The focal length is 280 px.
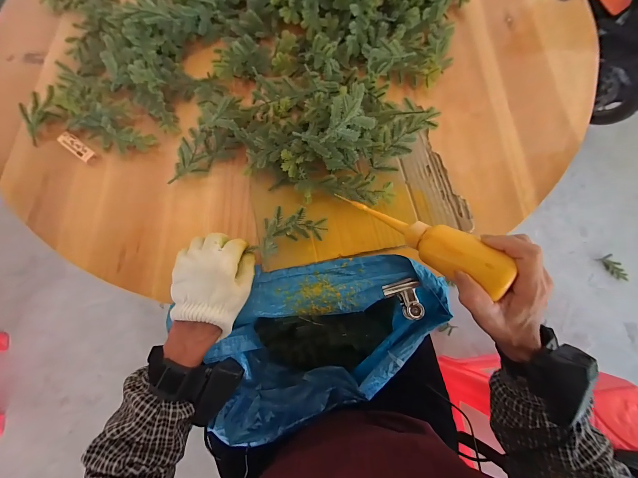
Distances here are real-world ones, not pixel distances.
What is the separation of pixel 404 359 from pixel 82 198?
22.17 inches

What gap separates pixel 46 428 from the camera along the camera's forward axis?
1059 millimetres

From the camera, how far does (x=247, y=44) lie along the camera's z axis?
48.5 cm

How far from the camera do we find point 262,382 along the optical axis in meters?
0.509

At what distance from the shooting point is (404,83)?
48.5 centimetres

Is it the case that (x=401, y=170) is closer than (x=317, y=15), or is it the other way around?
(x=401, y=170)

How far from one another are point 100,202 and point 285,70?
0.369 meters

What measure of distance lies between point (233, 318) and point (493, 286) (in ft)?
0.878

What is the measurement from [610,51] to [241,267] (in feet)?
4.557

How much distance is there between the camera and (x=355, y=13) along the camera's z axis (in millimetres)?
455

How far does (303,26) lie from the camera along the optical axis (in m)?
0.481

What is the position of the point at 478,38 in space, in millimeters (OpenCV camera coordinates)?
(285, -358, 502)

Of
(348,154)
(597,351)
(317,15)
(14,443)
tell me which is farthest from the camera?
(597,351)

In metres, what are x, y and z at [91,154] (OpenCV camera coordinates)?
(-0.373, -0.139, 0.462)

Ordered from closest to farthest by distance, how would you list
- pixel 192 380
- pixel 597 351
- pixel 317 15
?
pixel 192 380
pixel 317 15
pixel 597 351

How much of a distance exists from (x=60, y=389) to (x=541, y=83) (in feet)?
5.743

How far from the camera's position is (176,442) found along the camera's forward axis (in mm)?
290

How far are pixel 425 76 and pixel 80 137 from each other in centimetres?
58.7

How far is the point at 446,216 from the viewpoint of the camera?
40.3cm

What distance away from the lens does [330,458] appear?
29.1 centimetres

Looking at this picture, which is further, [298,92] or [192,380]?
[298,92]

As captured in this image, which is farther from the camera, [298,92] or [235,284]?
[298,92]

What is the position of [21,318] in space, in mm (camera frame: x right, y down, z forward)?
(-1173, 314, 1108)
